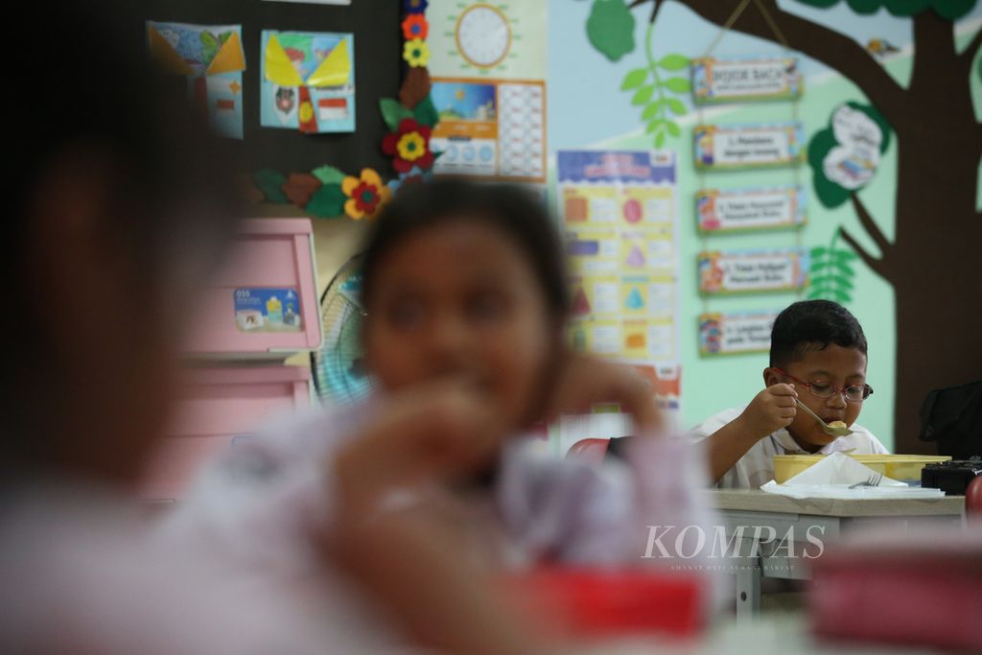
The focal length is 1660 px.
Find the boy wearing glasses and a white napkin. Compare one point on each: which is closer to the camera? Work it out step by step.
Boy wearing glasses: at (806, 379), depth ≈ 368.1 cm
White napkin: at (841, 482), depth ≈ 334.1 cm
Compare the depths: 334.1 < 368.1
Answer: white napkin
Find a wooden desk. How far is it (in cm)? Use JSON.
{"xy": [804, 525], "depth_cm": 314.2}
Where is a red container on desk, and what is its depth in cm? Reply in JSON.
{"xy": [612, 602], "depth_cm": 160.0}
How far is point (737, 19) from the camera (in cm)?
489.7
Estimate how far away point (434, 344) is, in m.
1.653
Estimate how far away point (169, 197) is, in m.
1.389
